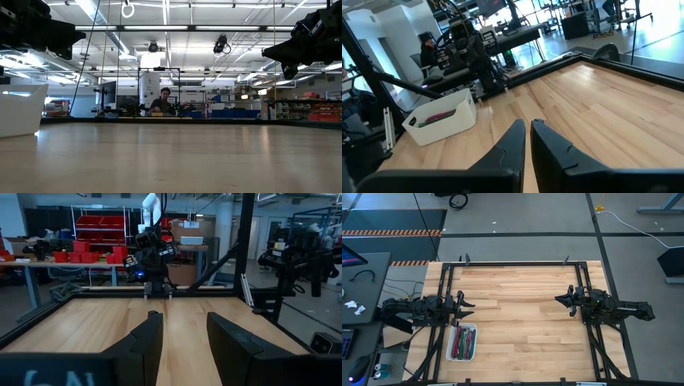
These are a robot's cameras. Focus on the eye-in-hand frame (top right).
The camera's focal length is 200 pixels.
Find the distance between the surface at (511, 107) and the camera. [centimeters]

Approx. 61.3 centimeters

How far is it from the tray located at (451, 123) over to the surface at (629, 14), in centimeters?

Approx. 512.0 centimeters

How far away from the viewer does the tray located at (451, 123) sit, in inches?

Approx. 21.8 inches

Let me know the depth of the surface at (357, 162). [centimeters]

Approx. 67.0 centimeters

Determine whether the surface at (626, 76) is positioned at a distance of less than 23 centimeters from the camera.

No

